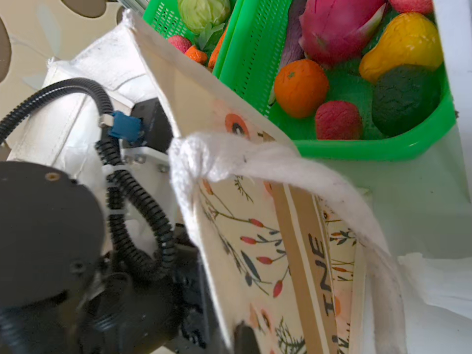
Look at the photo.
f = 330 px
Horizontally, the dragon fruit located at <345, 6> falls on this side of the gripper in the photo: right
best vertical move in the frame to get closer to the dragon fruit located at <345, 6>: up
